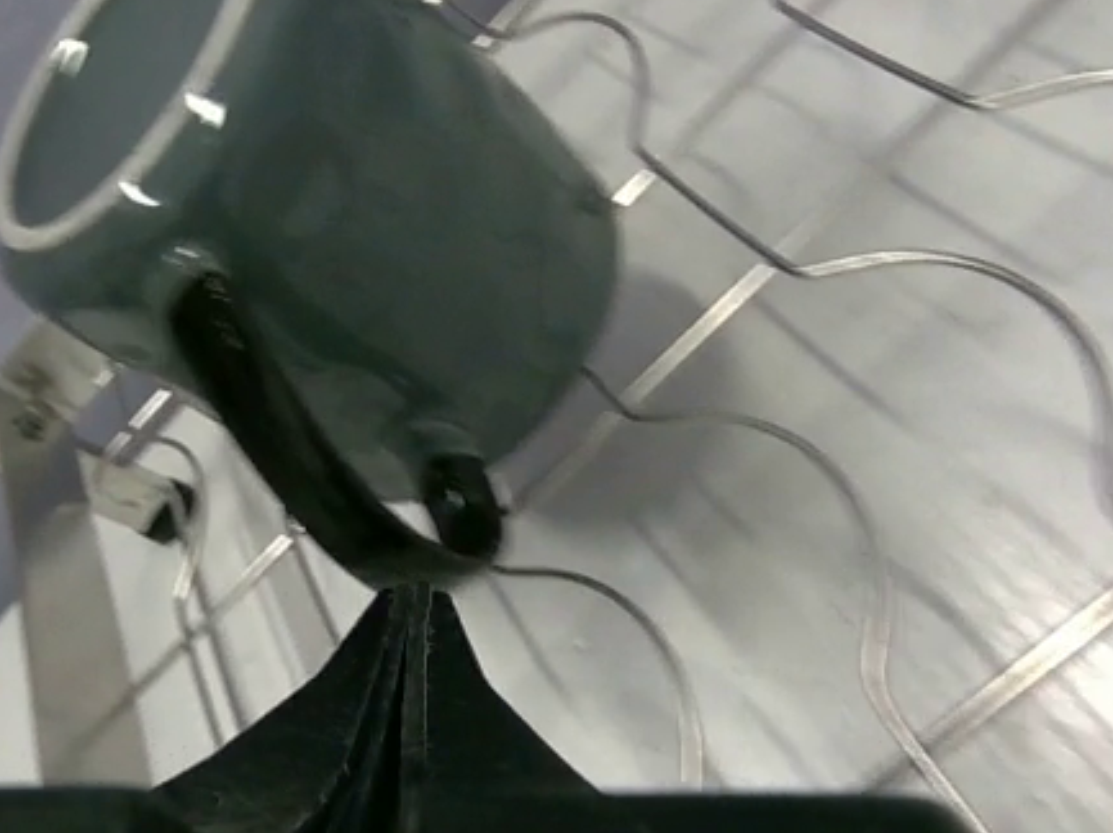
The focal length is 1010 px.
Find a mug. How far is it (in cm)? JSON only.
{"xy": [271, 186], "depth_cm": 15.0}
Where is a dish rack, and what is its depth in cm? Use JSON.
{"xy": [882, 505], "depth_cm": 20.2}
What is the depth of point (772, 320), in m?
0.23
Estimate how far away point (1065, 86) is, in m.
0.21
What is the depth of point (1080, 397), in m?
0.19
